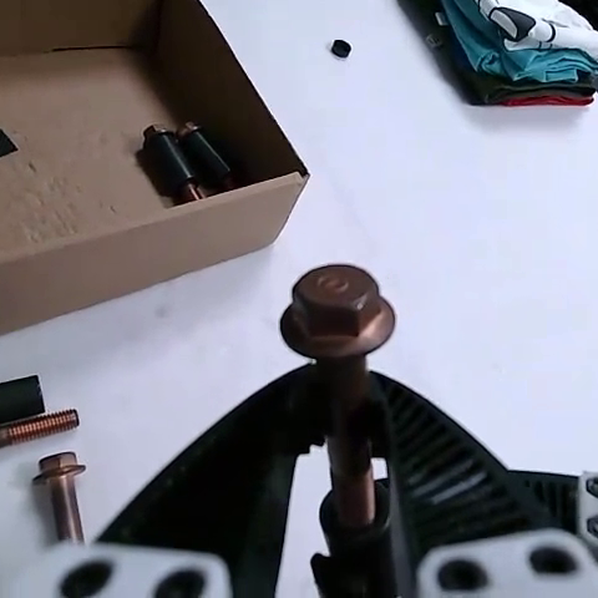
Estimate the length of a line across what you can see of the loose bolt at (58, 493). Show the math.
True size ≈ 3.5 cm
Opposite edges: (58, 539), (59, 452)
Apparent size = sqrt((59 - 58)^2 + (539 - 452)^2) = 87 px
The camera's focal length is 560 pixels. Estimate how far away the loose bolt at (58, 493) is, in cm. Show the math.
Depth = focal length * true size / apparent size = 560 * 3.5 / 87 = 22.5 cm
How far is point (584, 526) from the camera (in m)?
0.136
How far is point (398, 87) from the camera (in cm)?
49.5
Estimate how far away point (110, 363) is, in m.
0.282
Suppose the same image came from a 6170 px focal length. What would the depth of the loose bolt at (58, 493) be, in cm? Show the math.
Depth = focal length * true size / apparent size = 6170 * 3.5 / 87 = 248.2 cm
